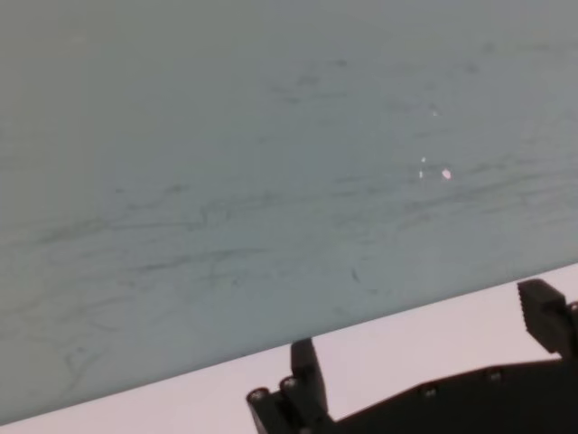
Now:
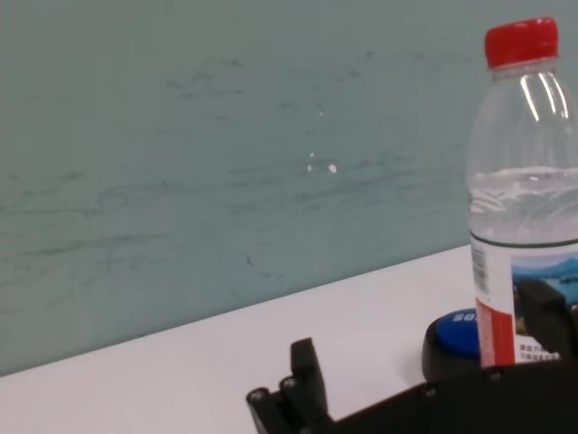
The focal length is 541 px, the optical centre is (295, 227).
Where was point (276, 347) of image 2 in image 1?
[393, 375]
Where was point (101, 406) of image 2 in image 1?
out of view
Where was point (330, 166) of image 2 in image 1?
[444, 172]
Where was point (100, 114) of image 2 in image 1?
[203, 124]
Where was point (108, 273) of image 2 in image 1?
[210, 289]
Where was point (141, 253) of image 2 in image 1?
[243, 268]
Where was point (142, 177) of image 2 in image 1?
[244, 189]
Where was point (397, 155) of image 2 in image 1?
[519, 158]
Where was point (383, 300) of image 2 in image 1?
[510, 323]
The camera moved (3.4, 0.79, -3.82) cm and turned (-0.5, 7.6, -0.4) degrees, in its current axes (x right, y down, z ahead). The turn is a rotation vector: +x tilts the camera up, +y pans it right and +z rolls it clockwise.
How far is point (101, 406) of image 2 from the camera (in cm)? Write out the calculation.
Match in image 1: out of view, so can't triangulate
Depth by eye: about 41.1 cm
